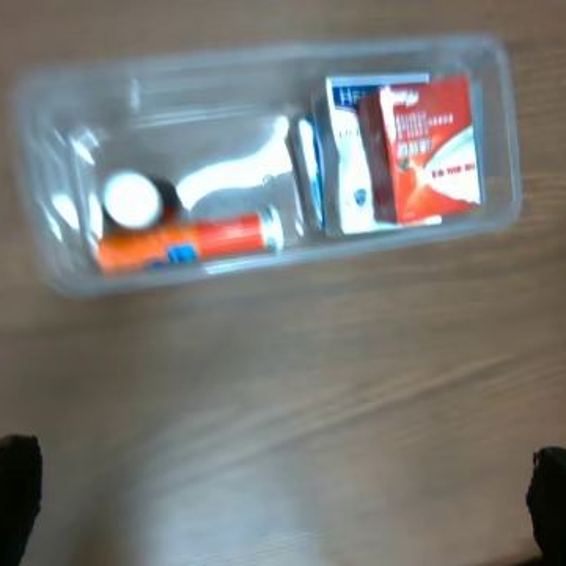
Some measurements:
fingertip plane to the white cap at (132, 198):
25.1 cm.
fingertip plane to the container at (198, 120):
34.4 cm.
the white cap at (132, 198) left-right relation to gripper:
Left.
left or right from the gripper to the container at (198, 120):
Left.
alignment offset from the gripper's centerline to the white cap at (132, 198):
Left: 9.7 cm; down: 2.4 cm.
